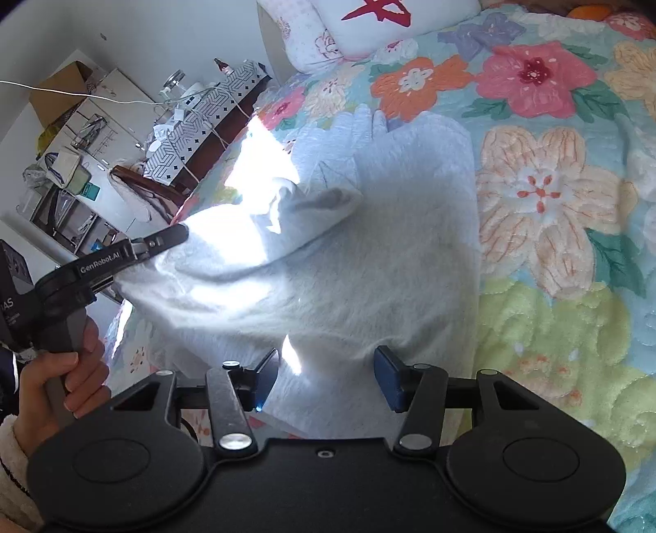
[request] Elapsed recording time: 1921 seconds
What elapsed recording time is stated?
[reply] The stated elapsed recording time is 1921 seconds.
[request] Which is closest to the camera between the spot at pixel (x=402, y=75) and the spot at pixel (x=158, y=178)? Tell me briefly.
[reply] The spot at pixel (x=402, y=75) is closest.
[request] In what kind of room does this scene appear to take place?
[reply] The scene appears to take place in a bedroom.
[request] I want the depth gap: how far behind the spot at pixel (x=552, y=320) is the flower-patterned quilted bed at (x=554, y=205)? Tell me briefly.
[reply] Something like 26 millimetres.
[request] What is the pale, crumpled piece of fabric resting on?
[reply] The pale fabric is lying on a quilt with a colourful floral pattern.
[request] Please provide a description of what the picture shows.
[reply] A hand holds a black gripper device over a light-coloured, sunlit piece of fabric spread on a floral quilt, with pillows and cluttered furniture in the background.
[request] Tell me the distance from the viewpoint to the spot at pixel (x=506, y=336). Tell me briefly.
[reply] Around 143 millimetres.
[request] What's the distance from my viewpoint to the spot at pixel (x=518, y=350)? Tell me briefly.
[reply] Roughly 135 millimetres from the viewpoint.
